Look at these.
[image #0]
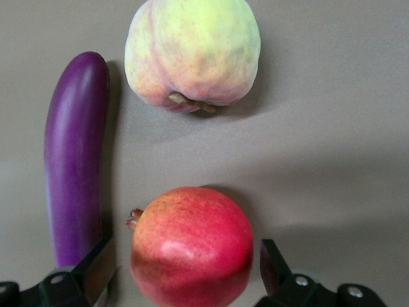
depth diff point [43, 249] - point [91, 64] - 57 millimeters
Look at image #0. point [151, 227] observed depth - 136 millimeters
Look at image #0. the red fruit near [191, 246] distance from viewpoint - 127 millimeters
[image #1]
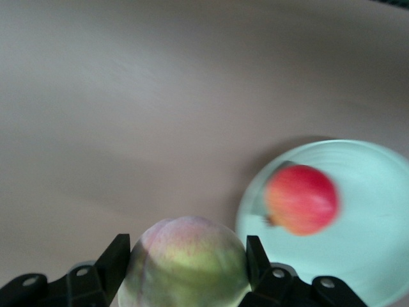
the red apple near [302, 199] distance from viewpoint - 259 millimeters
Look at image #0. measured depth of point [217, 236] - 130 millimeters
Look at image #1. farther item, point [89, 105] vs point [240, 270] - Point [89, 105]
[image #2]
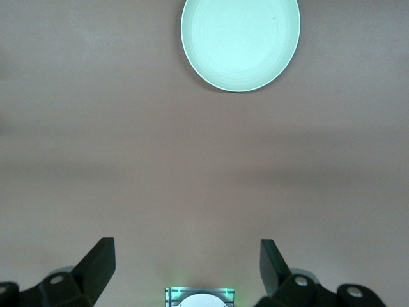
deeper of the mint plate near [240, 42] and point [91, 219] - Point [91, 219]
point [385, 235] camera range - 644 millimeters
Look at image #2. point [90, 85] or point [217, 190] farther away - Point [217, 190]
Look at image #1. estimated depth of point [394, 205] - 312 millimeters
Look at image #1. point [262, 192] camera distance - 327 millimeters
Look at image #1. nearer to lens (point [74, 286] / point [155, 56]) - Point [74, 286]
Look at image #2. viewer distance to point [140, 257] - 664 millimeters
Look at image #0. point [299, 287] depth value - 100 millimeters
